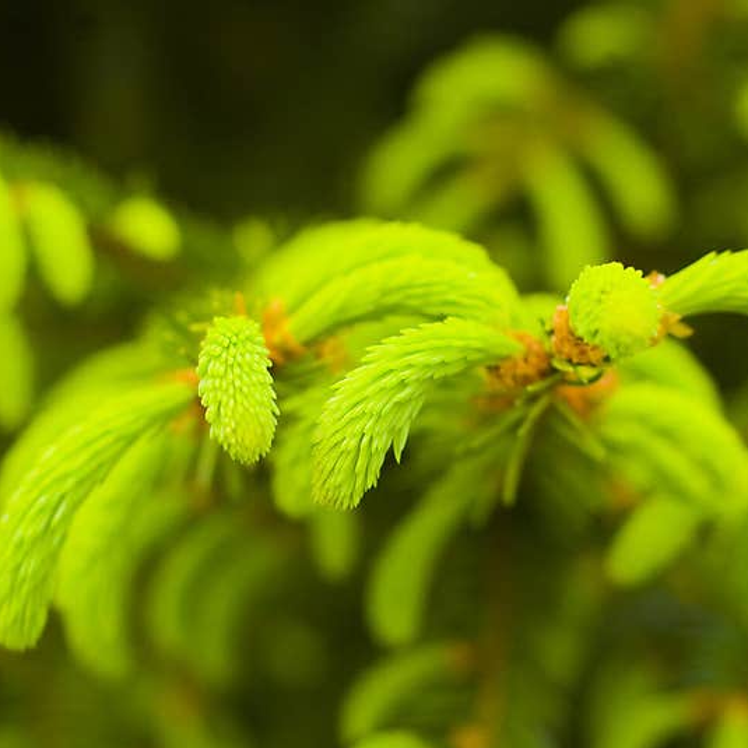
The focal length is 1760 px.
Looking at the bright green needle cluster at column 238, row 387, how wide is it in centimetres? Roughly is fine. Digits only. 1
